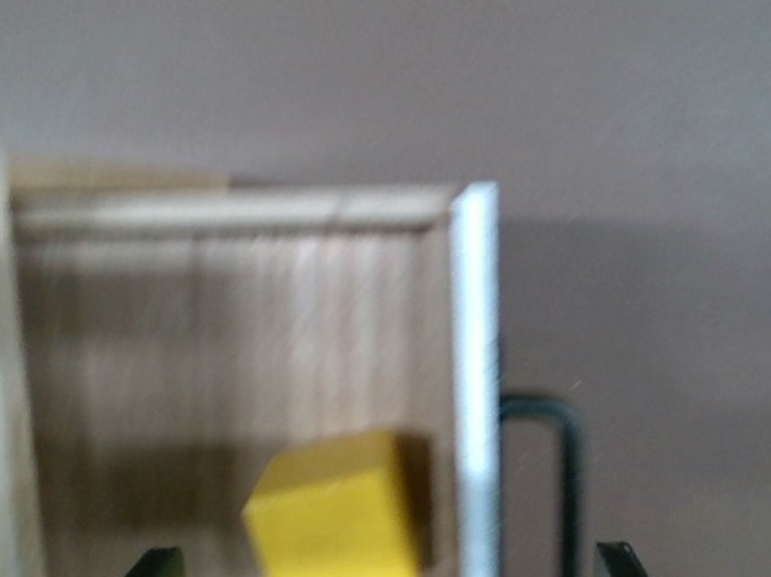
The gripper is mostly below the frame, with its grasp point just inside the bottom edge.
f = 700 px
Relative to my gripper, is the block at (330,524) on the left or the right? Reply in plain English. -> That's left.
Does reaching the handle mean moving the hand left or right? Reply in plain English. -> It's right for the handle.
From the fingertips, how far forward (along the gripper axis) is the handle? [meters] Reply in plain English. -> Approx. 0.079 m.
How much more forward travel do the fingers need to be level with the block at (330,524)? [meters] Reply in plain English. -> 0.056 m from the fingertips.
